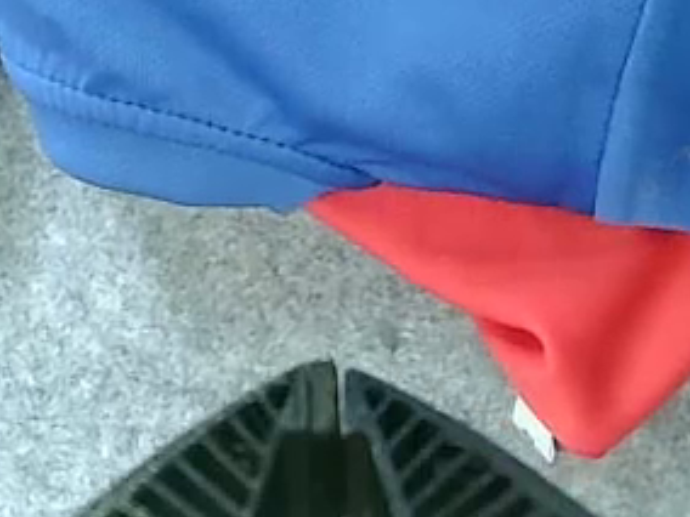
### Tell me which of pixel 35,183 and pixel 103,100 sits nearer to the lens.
pixel 103,100

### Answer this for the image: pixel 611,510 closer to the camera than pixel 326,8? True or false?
false

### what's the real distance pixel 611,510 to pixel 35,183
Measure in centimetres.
18.4 cm

